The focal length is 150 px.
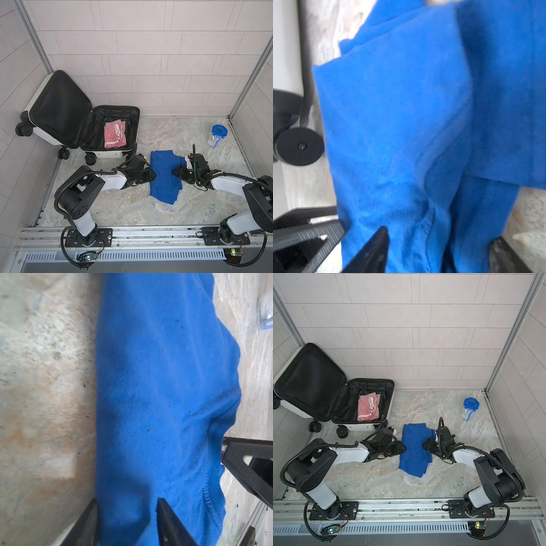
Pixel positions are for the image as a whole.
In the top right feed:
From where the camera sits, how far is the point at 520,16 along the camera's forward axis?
0.064m

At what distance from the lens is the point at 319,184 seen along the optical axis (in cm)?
32.0

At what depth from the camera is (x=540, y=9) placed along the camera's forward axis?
6.0 cm

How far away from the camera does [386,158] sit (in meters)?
0.129

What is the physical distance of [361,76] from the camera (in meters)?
0.142

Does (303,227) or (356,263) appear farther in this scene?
(303,227)

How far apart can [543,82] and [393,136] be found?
0.095 metres

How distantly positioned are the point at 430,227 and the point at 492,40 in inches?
4.20

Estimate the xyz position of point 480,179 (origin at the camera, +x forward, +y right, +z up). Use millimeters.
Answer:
(83, 42, -24)

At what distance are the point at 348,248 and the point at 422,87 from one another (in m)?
0.190

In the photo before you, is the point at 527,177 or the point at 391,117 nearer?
the point at 527,177

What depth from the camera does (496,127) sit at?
0.244 feet

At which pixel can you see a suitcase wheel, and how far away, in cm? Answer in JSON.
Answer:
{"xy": [300, 146], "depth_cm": 27.0}

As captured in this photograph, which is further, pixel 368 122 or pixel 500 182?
pixel 368 122

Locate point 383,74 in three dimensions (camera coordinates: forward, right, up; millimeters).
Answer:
(122, -18, 43)

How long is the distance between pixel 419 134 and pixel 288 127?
0.868 feet

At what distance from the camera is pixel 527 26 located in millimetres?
63

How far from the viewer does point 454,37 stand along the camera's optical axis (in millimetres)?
79
